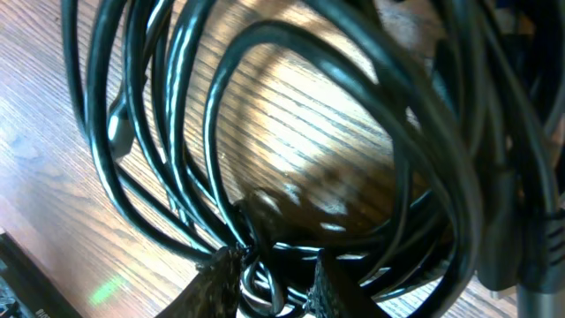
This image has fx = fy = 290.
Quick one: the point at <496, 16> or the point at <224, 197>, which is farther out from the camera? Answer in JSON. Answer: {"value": "point at <224, 197>"}
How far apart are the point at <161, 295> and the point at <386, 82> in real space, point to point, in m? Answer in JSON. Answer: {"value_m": 0.204}
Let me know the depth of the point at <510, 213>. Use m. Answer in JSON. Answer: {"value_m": 0.063}
